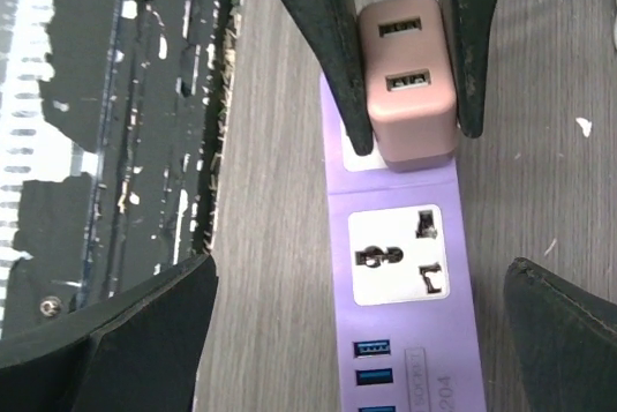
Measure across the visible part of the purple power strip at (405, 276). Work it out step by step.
Real span ~ 4.7 cm
Opposite edges: (334, 282), (468, 272)
Span in the image = sqrt((468 - 334)**2 + (282 - 272)**2) = 134 px
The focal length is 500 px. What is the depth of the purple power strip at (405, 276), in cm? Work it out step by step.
Distance from the camera = focal length * real span / span in the image = 500 * 4.7 / 134 = 17.5 cm
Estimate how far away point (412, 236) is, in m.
0.177
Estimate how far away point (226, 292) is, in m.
0.263
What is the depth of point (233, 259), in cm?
26.6
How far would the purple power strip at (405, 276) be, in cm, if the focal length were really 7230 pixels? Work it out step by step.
Distance from the camera = focal length * real span / span in the image = 7230 * 4.7 / 134 = 253.6 cm
